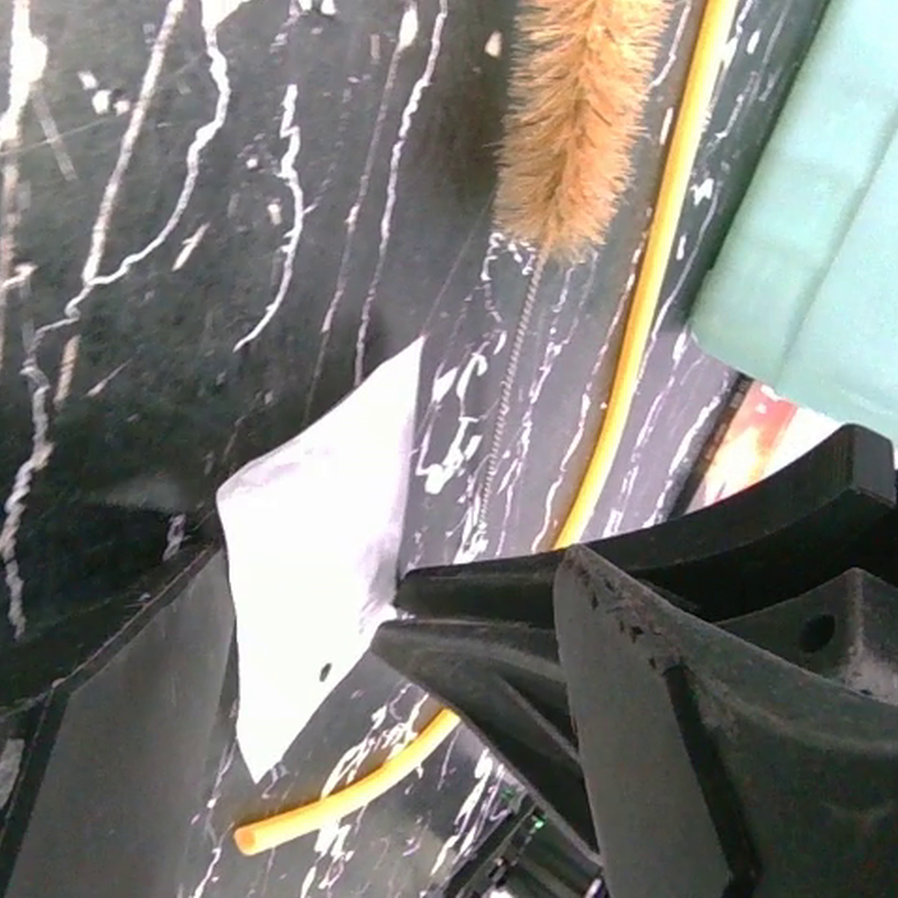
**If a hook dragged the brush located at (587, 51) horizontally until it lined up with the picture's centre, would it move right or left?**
left

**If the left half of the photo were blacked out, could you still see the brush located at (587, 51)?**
yes

